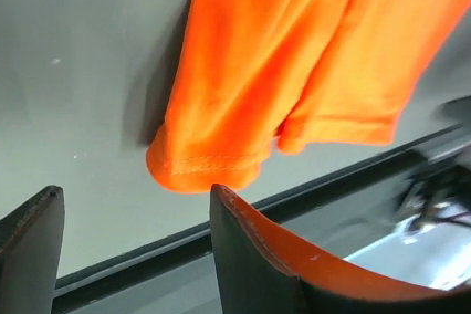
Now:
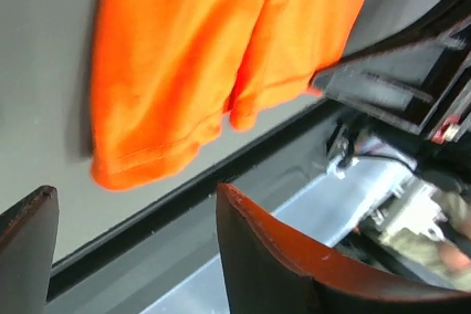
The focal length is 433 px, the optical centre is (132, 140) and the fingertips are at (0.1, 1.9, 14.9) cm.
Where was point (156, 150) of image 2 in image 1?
[221, 160]
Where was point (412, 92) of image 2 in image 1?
out of view
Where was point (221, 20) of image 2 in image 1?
[303, 35]
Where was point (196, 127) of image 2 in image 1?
[262, 144]
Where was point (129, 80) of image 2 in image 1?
[214, 80]
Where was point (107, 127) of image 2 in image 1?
[181, 125]
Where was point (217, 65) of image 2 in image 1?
[291, 82]
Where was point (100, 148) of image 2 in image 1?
[168, 145]
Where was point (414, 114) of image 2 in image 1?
out of view
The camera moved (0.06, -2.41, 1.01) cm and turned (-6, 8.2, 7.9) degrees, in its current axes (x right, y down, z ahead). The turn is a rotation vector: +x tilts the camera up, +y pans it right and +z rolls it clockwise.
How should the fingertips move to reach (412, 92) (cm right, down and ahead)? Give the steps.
Match in image 1: out of view, so can't triangulate
Depth ≈ 29.9 cm
Right of the camera ≈ 19.6 cm
Down from the camera ≈ -3.3 cm
Offset = (right, down, depth) - fingertips = (19.6, -3.3, 29.9) - (0.1, 1.9, 14.9) = (19.5, -5.2, 15.0) cm
If I closed now, would that point be between the fingertips? no
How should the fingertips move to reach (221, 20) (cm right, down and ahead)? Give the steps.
Match in image 1: (303, 35)
Lens distortion: small
Without the rotation = (303, 35) rotated by (6, -8.2, -7.9) degrees = (221, -27)
Disparity in y = -27 - 20 = -47 px
Pixels from centre = -27 - 140 = -167 px
Depth = (focal length · move down - pixels from centre · move ahead) / disparity = (433 · (-2.41) - (-167) · 1.01) / (-47) = (-1043.53 - (-168.67)) / (-47) = -874.86 / (-47) = 18.6 cm
Right of the camera = (x - centre x) · depth / focal length = (221 - 132) · 18.6 / 433 = 3.8 cm
Down from the camera = (y - centre y) · depth / focal length = (20 - 140) · 18.6 / 433 = -5.2 cm
Offset = (right, down, depth) - fingertips = (3.8, -5.2, 18.6) - (0.1, 1.9, 14.9) = (3.7, -7.1, 3.7) cm
If I closed now, would that point be between the fingertips? no
